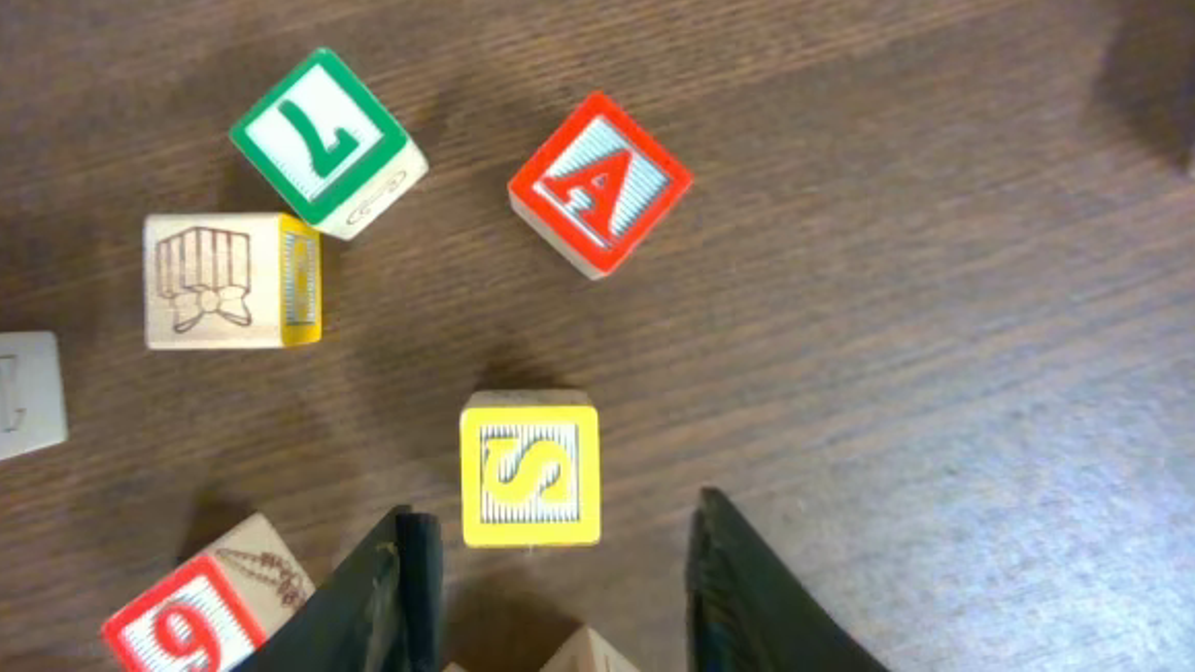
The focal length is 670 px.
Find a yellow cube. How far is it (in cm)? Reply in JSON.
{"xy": [530, 468], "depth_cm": 14.8}
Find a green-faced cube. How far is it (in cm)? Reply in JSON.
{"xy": [320, 137], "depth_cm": 14.9}
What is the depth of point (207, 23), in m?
0.180
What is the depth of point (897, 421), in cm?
18.0
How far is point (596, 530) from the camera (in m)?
0.150
